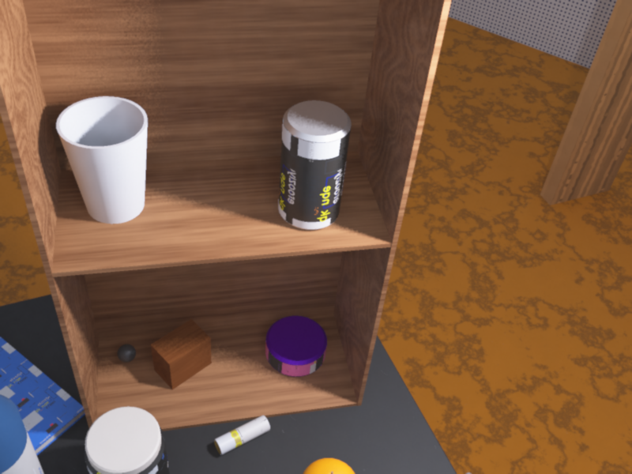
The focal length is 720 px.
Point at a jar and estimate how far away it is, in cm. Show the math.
Pixel: (126, 444)
Edge pixels: (85, 440), (164, 440)
Size in pixels = 164 - 85 = 79 px
Physical size ≈ 8.6 cm
Depth = focal length * physical size / size in pixels = 720 * 8.6 / 79 = 78.4 cm
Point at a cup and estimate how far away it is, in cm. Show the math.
Pixel: (107, 167)
Edge pixels: (92, 98), (136, 215)
Size in pixels = sqrt((136 - 92)^2 + (215 - 98)^2) = 125 px
Physical size ≈ 12.5 cm
Depth = focal length * physical size / size in pixels = 720 * 12.5 / 125 = 72.0 cm
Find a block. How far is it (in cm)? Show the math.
Pixel: (182, 354)
Edge pixels: (156, 371), (207, 335)
Size in pixels = sqrt((207 - 156)^2 + (371 - 335)^2) = 62 px
Physical size ≈ 8.6 cm
Depth = focal length * physical size / size in pixels = 720 * 8.6 / 62 = 99.9 cm
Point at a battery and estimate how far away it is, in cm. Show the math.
Pixel: (242, 434)
Edge pixels: (217, 447), (268, 421)
Size in pixels = sqrt((268 - 217)^2 + (447 - 421)^2) = 57 px
Physical size ≈ 7.2 cm
Depth = focal length * physical size / size in pixels = 720 * 7.2 / 57 = 90.9 cm
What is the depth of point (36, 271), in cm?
201.8
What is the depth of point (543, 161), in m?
2.562
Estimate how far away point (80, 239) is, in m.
0.716
